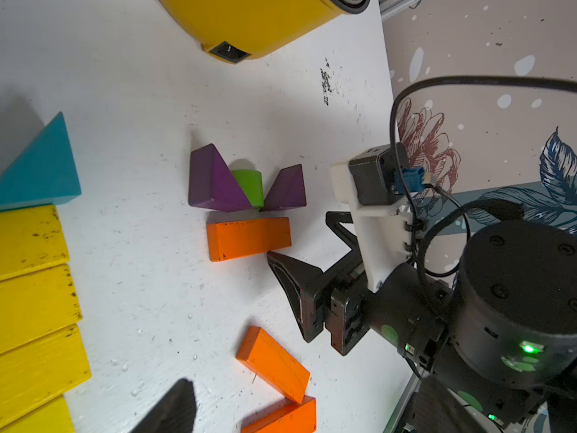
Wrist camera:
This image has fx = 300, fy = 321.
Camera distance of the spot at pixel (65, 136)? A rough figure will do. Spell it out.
Sixteen centimetres
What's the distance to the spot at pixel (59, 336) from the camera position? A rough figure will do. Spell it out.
Sixteen centimetres
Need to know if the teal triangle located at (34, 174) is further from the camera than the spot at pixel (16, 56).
No
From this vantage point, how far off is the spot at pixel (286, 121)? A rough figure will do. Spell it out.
Thirty-five centimetres
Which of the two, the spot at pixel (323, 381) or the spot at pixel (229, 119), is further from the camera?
The spot at pixel (323, 381)
